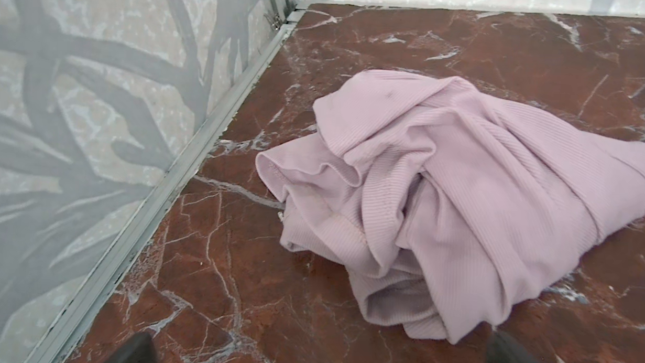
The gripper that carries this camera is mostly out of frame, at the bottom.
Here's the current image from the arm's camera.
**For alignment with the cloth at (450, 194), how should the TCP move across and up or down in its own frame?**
You'd move 7.3 centimetres to the right and 2.1 centimetres down.

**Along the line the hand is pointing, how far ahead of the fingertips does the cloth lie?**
The cloth is 10.5 centimetres ahead.

